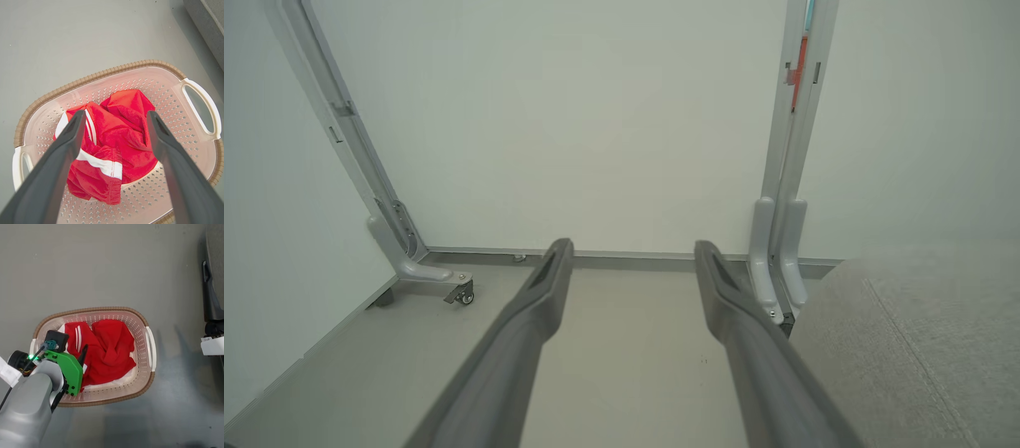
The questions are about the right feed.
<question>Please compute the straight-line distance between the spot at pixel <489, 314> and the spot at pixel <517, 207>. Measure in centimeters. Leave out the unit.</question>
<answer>27.9</answer>
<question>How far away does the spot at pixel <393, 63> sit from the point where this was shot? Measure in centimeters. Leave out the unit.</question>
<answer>64.1</answer>
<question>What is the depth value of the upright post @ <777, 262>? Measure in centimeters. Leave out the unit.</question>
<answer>70.0</answer>
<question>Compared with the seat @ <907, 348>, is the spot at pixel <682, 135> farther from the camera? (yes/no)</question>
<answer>Yes.</answer>
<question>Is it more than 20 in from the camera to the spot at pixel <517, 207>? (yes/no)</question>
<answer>Yes.</answer>
